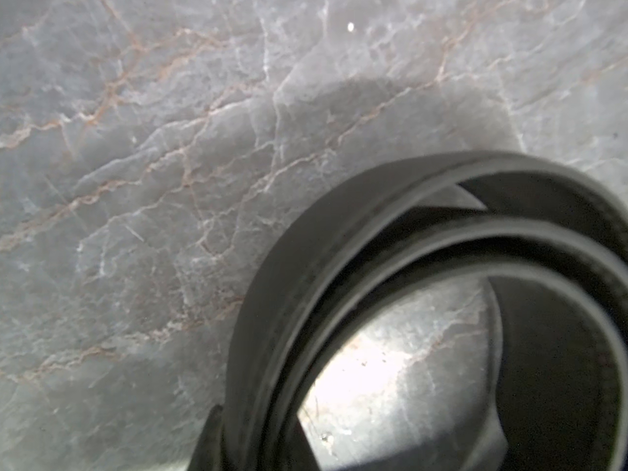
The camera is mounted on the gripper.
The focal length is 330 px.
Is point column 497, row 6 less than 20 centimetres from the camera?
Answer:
Yes.
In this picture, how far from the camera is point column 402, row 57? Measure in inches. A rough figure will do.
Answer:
4
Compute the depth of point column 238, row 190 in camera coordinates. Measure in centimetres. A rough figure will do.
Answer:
9
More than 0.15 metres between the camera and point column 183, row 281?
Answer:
No.
